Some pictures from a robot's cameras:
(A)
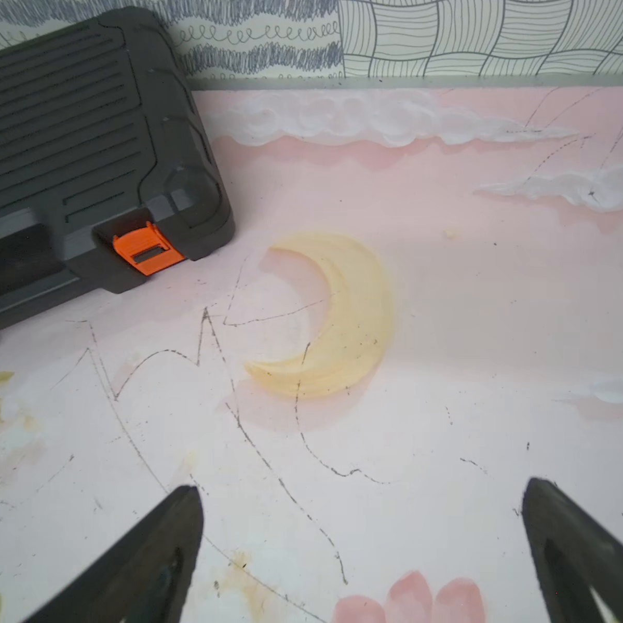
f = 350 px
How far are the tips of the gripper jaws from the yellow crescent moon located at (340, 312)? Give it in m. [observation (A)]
0.225 m
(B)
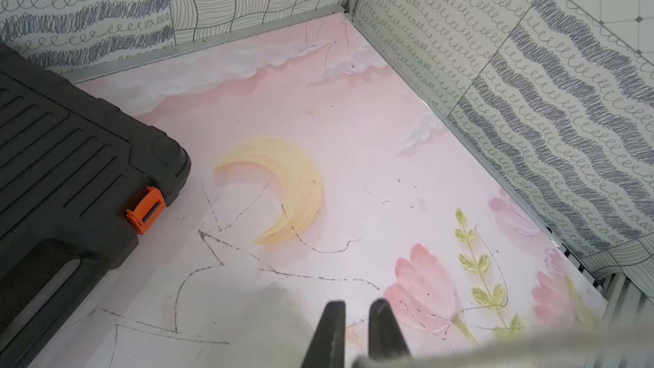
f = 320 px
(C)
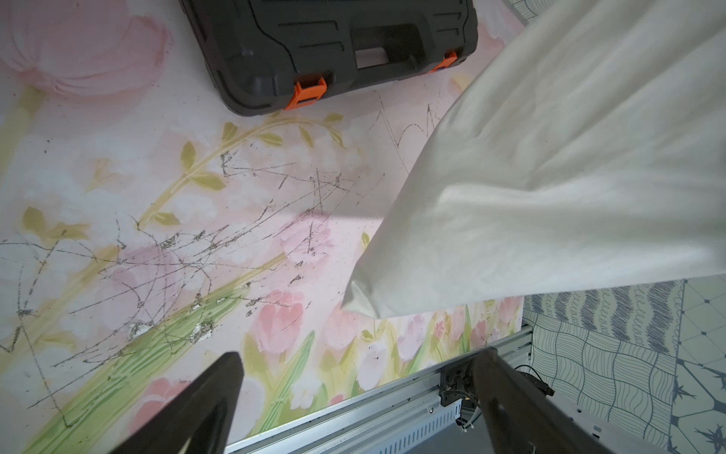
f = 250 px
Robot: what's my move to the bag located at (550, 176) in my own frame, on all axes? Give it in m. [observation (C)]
0.112 m to the right, 0.043 m up and 0.080 m forward
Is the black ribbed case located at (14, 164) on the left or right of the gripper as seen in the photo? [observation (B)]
Left
